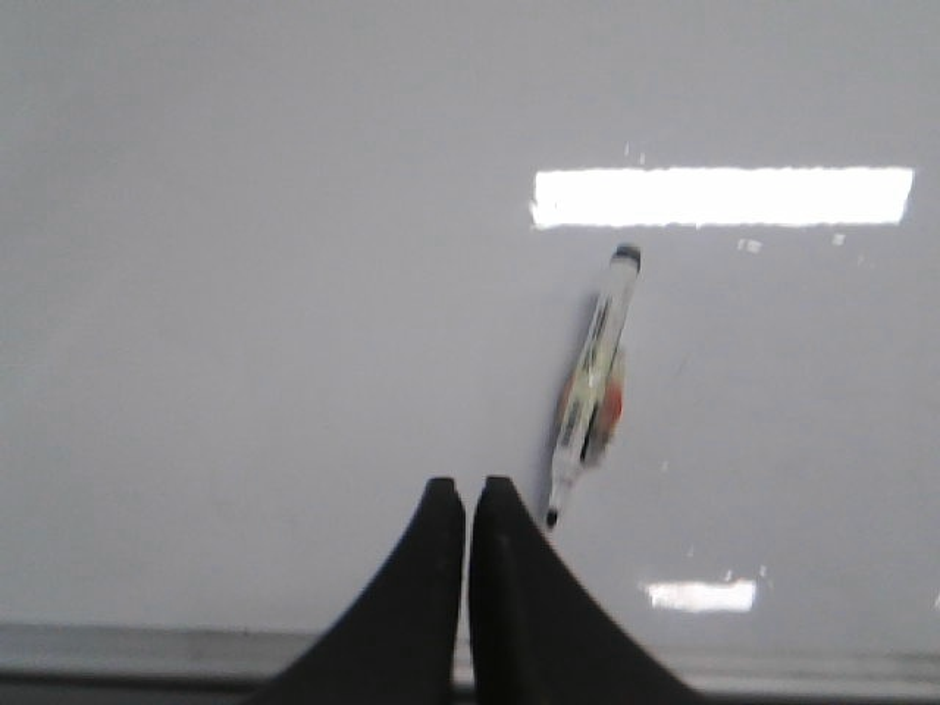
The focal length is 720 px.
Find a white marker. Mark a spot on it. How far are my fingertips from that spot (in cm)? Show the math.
Where the fingertips would meet: at (468, 529), depth: about 11.6 cm
White marker: at (589, 414), depth: about 33.5 cm
Forward = object depth - fingertip depth = 33.5 - 11.6 = 21.9 cm
Right of the fingertips: about 5.5 cm
Down from the fingertips: about 0.9 cm
Total distance = sqrt(forward^2 + right^2 + down^2) = sqrt(21.9^2 + 5.5^2 + 0.9^2) = 22.6 cm
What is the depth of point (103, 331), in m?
0.368
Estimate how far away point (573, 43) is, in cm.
43.8
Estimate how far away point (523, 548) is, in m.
0.090
